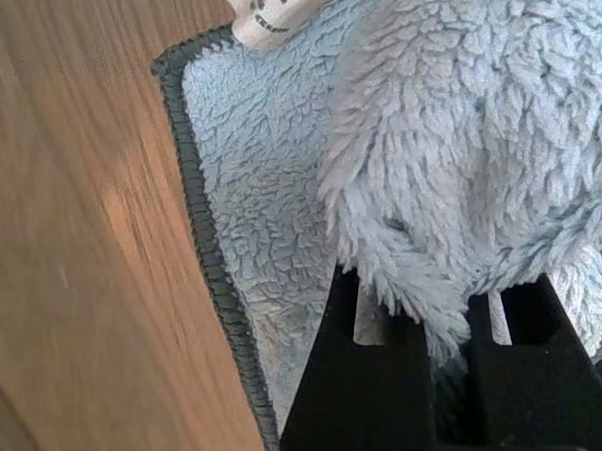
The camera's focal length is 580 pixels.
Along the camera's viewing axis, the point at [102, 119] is 41.2 cm out.
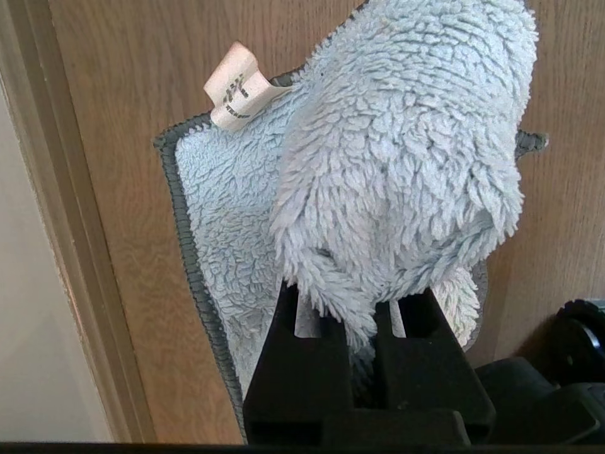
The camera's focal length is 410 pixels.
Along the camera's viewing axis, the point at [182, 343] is 56.2 cm out.
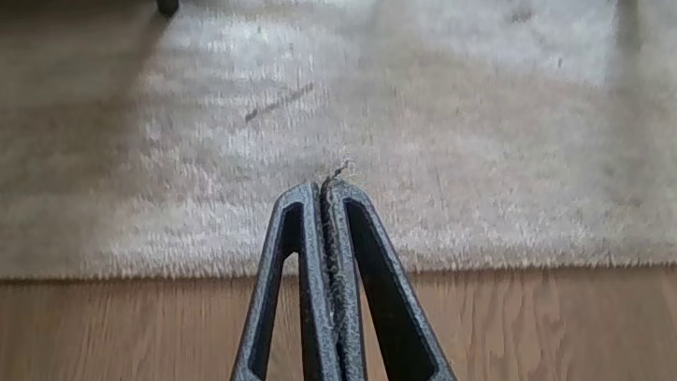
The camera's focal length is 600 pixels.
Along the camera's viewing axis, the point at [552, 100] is 90.5 cm out.
